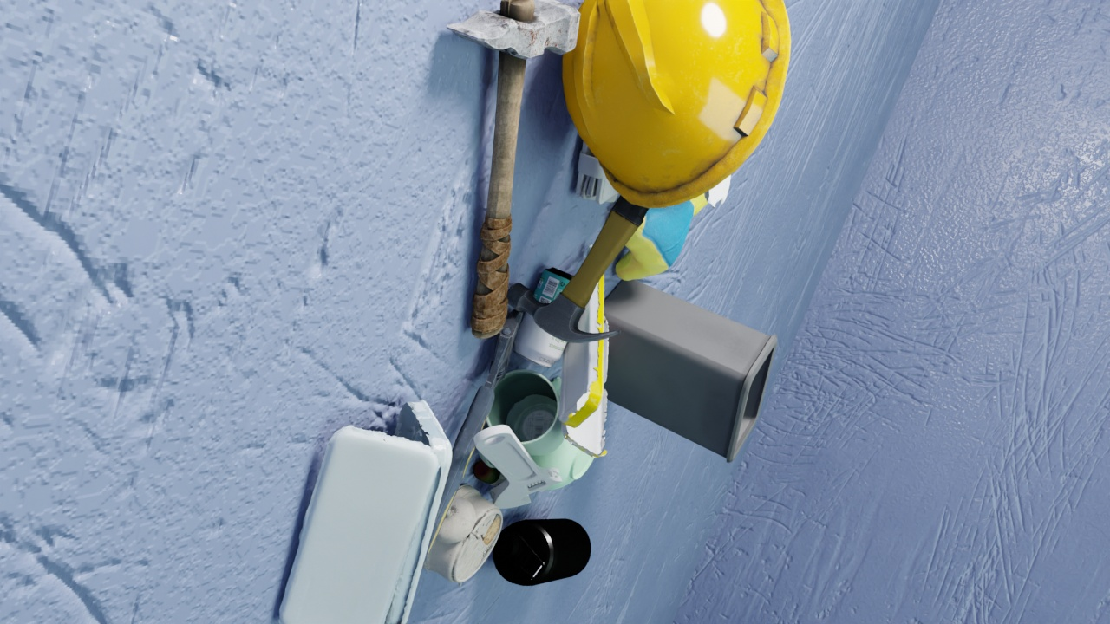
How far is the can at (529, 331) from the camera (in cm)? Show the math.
Opposite edges: (567, 273), (531, 362)
Actual size across the view ≈ 10.4 cm
Size in pixels = √((567 - 531)² + (362 - 273)²) = 96 px
Focal length ≈ 800 px
Distance from the camera = focal length · actual size / size in pixels = 800 · 10.4 / 96 = 86.7 cm
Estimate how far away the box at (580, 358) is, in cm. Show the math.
Opposite edges: (602, 278), (593, 457)
Actual size across the view ≈ 19.9 cm
Size in pixels = √((602 - 593)² + (457 - 278)²) = 179 px
Distance from the camera = focal length · actual size / size in pixels = 800 · 19.9 / 179 = 88.9 cm
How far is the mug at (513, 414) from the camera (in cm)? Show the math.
Opposite edges: (531, 370), (532, 455)
Actual size across the view ≈ 9.5 cm
Size in pixels = √((532 - 531)² + (455 - 370)²) = 85 px
Distance from the camera = focal length · actual size / size in pixels = 800 · 9.5 / 85 = 89.4 cm
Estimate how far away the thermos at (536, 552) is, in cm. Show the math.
Opposite edges: (492, 552), (591, 552)
Actual size across the view ≈ 13.8 cm
Size in pixels = 591 - 492 = 99 px
Distance from the camera = focal length · actual size / size in pixels = 800 · 13.8 / 99 = 111.5 cm
